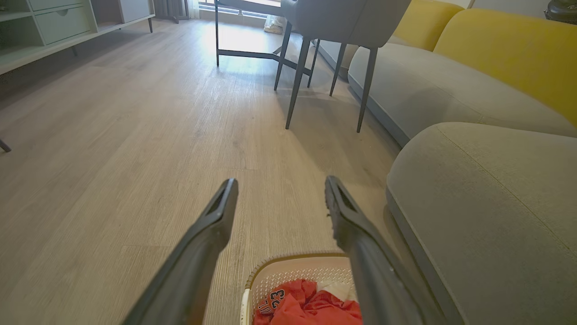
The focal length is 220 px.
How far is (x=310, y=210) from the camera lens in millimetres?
708

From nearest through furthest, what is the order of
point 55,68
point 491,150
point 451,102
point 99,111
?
point 491,150, point 451,102, point 99,111, point 55,68

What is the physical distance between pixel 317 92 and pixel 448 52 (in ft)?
3.232

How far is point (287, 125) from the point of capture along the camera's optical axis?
1.085m

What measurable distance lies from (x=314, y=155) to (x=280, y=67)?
70.2cm

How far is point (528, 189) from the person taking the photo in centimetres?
36.7

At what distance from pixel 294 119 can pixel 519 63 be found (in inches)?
48.29

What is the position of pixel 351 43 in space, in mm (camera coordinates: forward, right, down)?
(904, 267, -461)

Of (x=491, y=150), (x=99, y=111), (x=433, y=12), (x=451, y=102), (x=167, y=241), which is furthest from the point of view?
(x=433, y=12)

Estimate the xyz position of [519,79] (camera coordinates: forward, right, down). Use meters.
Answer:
(1.086, 1.217, -0.391)

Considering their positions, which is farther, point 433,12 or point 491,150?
point 433,12

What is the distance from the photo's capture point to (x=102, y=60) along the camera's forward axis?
146.2cm

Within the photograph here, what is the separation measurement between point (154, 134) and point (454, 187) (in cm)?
103.3

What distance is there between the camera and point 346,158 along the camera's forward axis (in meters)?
0.961

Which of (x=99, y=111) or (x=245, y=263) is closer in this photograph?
(x=245, y=263)

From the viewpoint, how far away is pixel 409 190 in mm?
579

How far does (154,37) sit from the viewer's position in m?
2.057

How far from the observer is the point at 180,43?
1995 millimetres

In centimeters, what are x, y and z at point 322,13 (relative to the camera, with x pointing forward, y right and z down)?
(81.4, 13.1, -52.8)

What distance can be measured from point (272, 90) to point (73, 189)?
1.099 meters

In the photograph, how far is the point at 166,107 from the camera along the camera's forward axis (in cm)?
109.7

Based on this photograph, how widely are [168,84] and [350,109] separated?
3.632ft

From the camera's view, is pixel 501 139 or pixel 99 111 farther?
pixel 99 111
